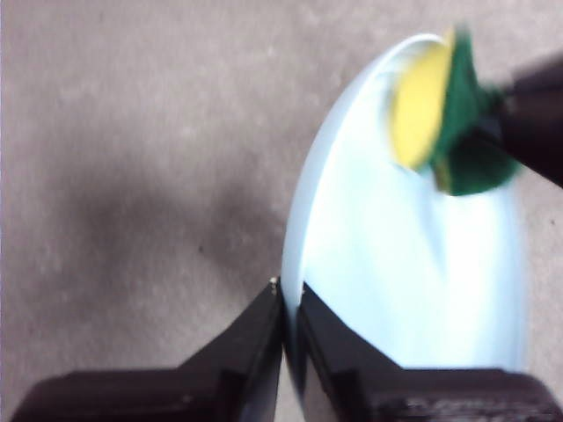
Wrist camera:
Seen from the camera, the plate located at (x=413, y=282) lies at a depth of 18.2 centimeters.
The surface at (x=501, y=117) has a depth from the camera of 18.7 centimeters.
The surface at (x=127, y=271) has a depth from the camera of 27.8 centimeters.
